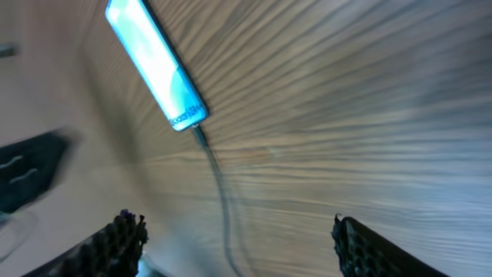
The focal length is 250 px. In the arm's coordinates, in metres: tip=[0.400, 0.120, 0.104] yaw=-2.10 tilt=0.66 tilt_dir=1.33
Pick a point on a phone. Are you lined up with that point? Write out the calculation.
Phone: at (131, 16)
Spot straight below the gripper: (343, 114)
Error right in the image ≈ -0.220 m
Error up in the image ≈ 0.040 m
Image right, in the arm's axes = (cos(yaw), sin(yaw)) = (cos(-2.10), sin(-2.10)) = (-0.505, -0.863)
Image up, in the arm's axes = (-sin(yaw), cos(yaw)) = (0.863, -0.505)
Move = error right * image right + error up * image up = -0.220 * (-0.505, -0.863) + 0.040 * (0.863, -0.505) = (0.146, 0.170) m
Goal = tip + move = (0.400, 0.120) + (0.146, 0.170) = (0.546, 0.290) m
Length of the move = sqrt(0.146^2 + 0.170^2) = 0.224 m
Lined up (within 0.02 m)? 0.224 >= 0.02, so no
